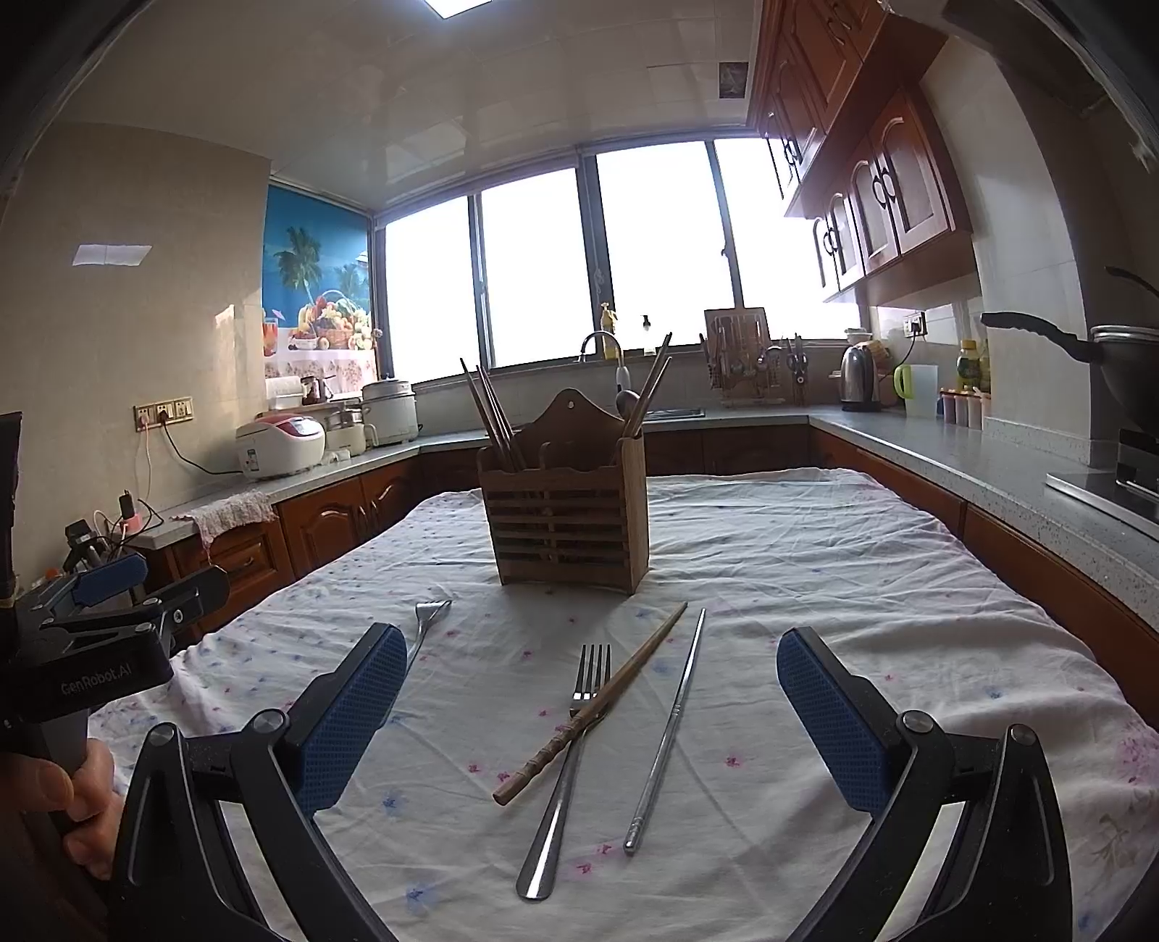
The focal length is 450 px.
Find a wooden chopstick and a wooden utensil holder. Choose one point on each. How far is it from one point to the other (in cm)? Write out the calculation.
Wooden chopstick: pixel (634, 665), depth ~ 27.9 cm
Wooden utensil holder: pixel (569, 518), depth ~ 40.0 cm
Gap across the image ~ 10.3 cm
Depth gap = 40.0 - 27.9 = 12.1 cm
Total distance = sqrt(gap across the image**2 + depth gap**2) = sqrt(10.3**2 + 12.1**2) = 15.9 cm
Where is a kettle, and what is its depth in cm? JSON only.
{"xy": [859, 371], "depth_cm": 125.1}
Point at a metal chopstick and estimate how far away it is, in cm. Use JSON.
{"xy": [637, 825], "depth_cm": 15.8}
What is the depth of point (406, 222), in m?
2.180
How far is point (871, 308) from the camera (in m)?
1.711
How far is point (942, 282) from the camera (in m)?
1.010
